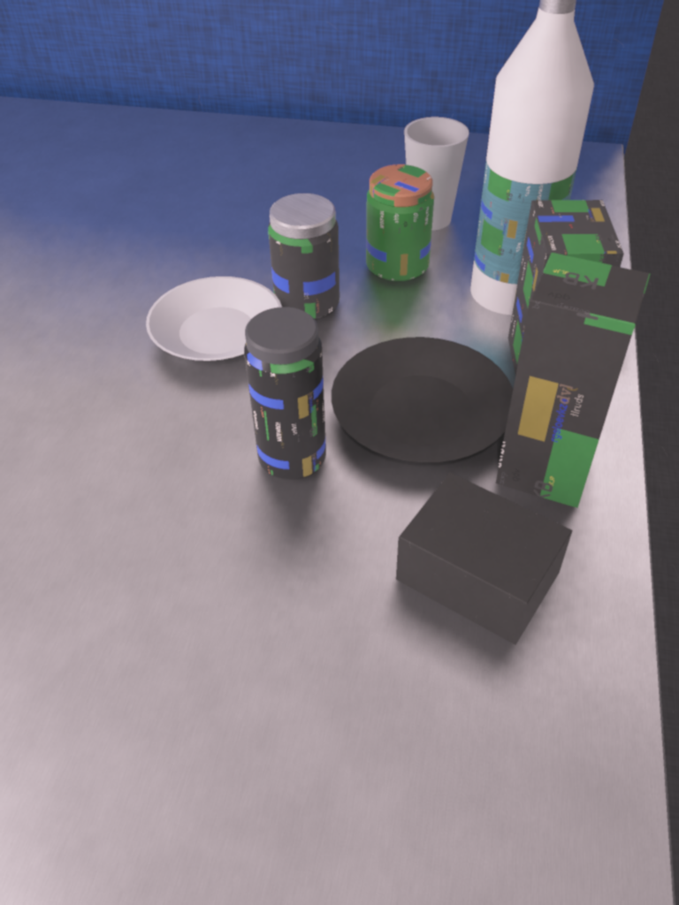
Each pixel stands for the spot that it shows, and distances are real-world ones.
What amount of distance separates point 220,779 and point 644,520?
404 mm

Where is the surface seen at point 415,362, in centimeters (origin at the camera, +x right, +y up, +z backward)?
(7.6, 9.0, -82.2)

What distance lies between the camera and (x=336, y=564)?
0.667m

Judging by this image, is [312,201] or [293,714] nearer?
[293,714]

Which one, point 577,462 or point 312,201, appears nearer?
point 577,462

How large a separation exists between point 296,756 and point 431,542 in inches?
7.05

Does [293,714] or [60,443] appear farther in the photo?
[60,443]

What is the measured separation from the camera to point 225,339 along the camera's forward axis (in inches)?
33.90

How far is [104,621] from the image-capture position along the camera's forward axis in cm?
63.4

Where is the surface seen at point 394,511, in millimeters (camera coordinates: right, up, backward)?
(48, -51, -704)

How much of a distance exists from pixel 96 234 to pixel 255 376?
1.585 feet

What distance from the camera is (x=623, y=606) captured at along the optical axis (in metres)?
0.636

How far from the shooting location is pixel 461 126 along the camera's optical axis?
3.122 feet

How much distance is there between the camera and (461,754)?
55.8cm

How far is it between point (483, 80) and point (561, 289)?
0.704 metres

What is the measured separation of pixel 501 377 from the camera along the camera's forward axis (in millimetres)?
786

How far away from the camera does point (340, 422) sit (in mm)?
747
